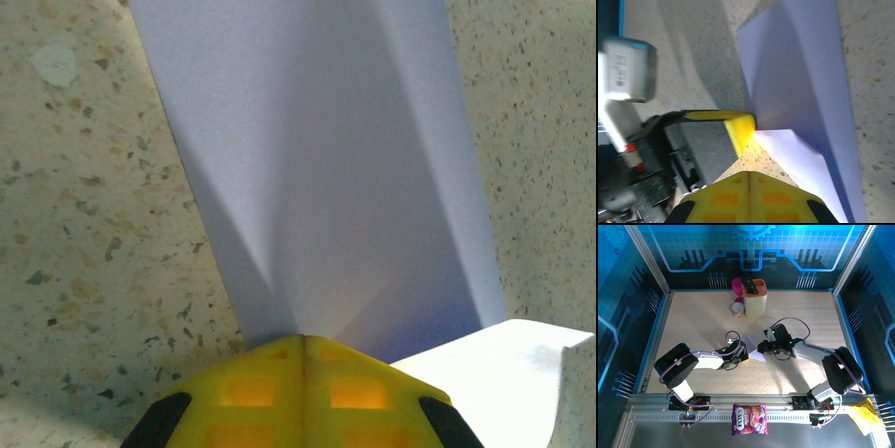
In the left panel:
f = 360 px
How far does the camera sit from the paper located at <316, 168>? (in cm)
Approximately 9.8 centimetres.
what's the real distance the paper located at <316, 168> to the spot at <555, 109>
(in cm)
Approximately 13.6 centimetres.
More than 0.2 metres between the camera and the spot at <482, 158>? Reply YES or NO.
NO.
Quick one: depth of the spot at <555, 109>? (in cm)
Approximately 16.4 centimetres.
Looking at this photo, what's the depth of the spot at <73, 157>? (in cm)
Approximately 7.0 centimetres.
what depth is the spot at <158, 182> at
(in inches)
Approximately 3.1 inches.
